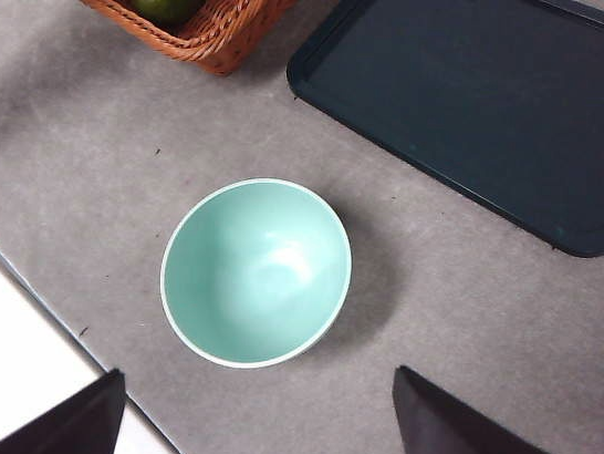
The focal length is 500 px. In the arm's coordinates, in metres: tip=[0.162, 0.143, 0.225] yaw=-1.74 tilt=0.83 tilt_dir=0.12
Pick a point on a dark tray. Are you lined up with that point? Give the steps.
Dark tray: at (471, 99)
Spot straight below the gripper: (359, 443)
Offset right in the image ≈ 0.098 m
Offset up in the image ≈ 0.229 m
Image right, in the arm's axes = (cos(yaw), sin(yaw)) = (cos(-1.74), sin(-1.74)) = (-0.168, -0.986)
Image up, in the arm's axes = (-sin(yaw), cos(yaw)) = (0.986, -0.168)
Move = offset right × image right + offset up × image up = 0.098 × (-0.168, -0.986) + 0.229 × (0.986, -0.168) = (0.209, -0.135) m
New position = tip + move = (0.162, 0.143) + (0.209, -0.135) = (0.371, 0.008) m
Length of the move = √(0.209² + (-0.135)²) = 0.249 m
Lined up (within 0.02 m)? 0.249 ≥ 0.02, so no
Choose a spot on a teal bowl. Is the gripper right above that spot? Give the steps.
Teal bowl: at (254, 271)
Spot straight below the gripper: (359, 443)
Offset right in the image ≈ -0.062 m
Offset up in the image ≈ 0.113 m
Image right, in the arm's axes = (cos(yaw), sin(yaw)) = (cos(-1.74), sin(-1.74)) = (-0.168, -0.986)
Image up, in the arm's axes = (-sin(yaw), cos(yaw)) = (0.986, -0.168)
Move = offset right × image right + offset up × image up = -0.062 × (-0.168, -0.986) + 0.113 × (0.986, -0.168) = (0.122, 0.042) m
New position = tip + move = (0.162, 0.143) + (0.122, 0.042) = (0.284, 0.185) m
Length of the move = √(0.122² + 0.042²) = 0.129 m
Lined up (within 0.02 m)? 0.129 ≥ 0.02, so no
